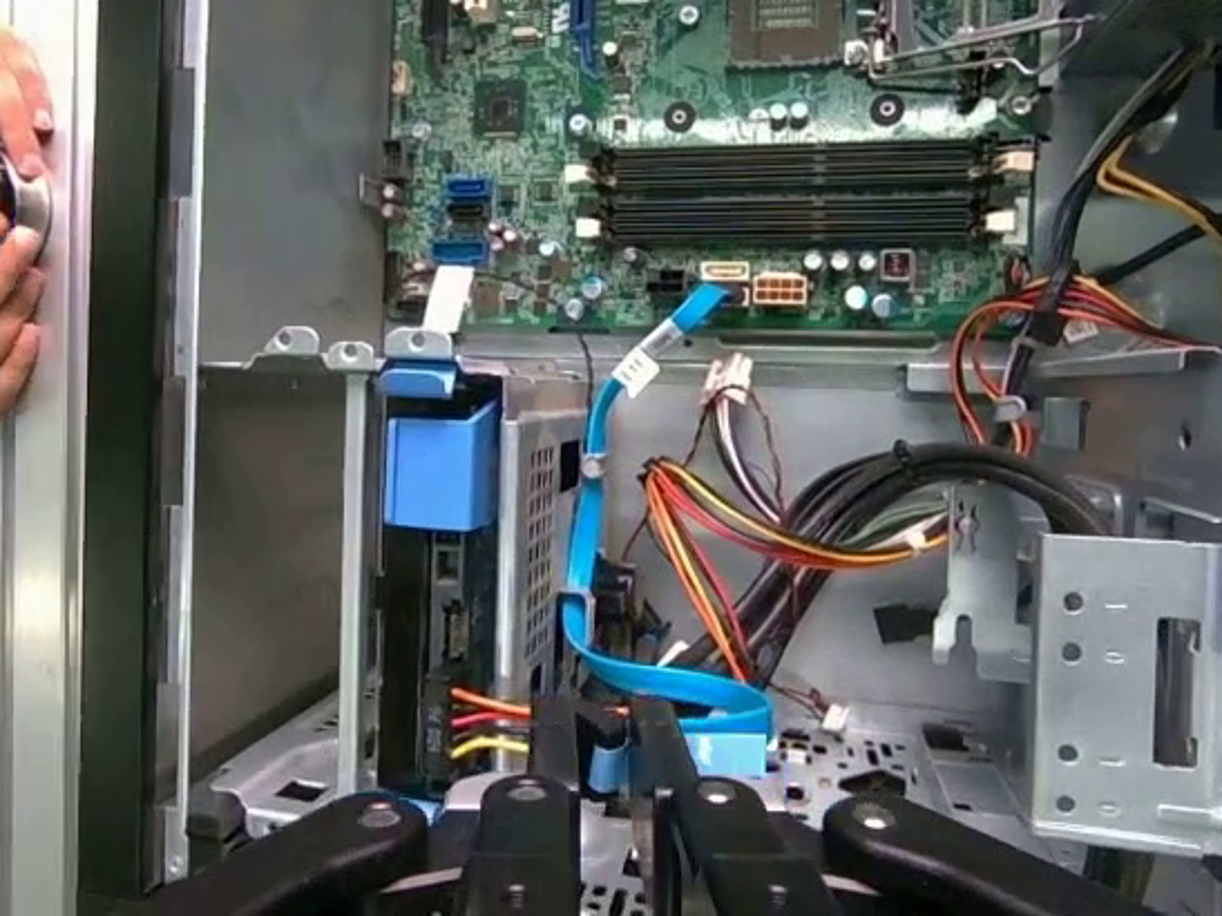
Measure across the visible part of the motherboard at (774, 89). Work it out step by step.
Real span ~ 24.2 cm
Endpoints: (392, 89), (1039, 89)
Span in the image = 1039 - 392 = 647 px
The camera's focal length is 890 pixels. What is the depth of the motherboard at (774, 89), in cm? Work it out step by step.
Depth = focal length * real span / span in the image = 890 * 24.2 / 647 = 33.3 cm
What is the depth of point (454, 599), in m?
0.215
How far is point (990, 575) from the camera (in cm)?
27.0
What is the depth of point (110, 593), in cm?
21.6
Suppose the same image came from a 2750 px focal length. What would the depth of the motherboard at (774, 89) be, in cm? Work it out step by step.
Depth = focal length * real span / span in the image = 2750 * 24.2 / 647 = 102.9 cm
